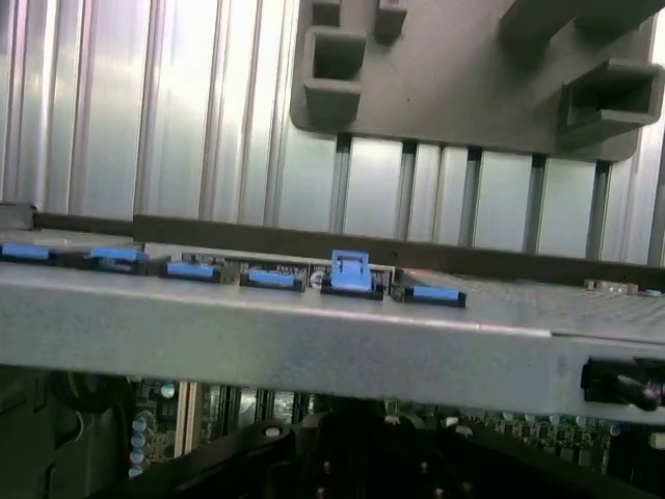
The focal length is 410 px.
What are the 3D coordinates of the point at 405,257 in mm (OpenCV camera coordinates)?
(42, 2, 231)

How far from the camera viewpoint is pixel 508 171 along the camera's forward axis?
0.246 m

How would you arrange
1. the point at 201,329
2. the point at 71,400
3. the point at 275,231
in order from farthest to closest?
the point at 275,231 > the point at 71,400 > the point at 201,329

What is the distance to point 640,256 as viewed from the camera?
0.820ft

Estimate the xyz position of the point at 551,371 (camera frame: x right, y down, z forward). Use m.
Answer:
(0.043, 0.023, 0.080)

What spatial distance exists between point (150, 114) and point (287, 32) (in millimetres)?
94

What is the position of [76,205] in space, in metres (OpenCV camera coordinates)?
(-0.151, -0.029, 0.240)

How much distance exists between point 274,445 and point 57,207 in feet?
0.723

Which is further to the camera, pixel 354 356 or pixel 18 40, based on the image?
pixel 18 40

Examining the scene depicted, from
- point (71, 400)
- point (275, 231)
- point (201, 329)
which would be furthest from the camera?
point (275, 231)

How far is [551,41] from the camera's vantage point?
238mm

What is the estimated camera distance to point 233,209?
9.50 inches

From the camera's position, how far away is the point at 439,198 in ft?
0.807

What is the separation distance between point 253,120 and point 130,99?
2.87 inches

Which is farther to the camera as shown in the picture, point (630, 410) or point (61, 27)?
point (61, 27)

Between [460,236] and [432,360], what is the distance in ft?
0.591

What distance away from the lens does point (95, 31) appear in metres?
0.236

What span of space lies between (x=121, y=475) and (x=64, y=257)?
18.9 centimetres

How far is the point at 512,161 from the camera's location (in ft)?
0.806

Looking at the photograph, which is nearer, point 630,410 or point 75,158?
point 630,410

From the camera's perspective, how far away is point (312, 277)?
0.753 ft

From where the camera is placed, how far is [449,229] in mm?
246
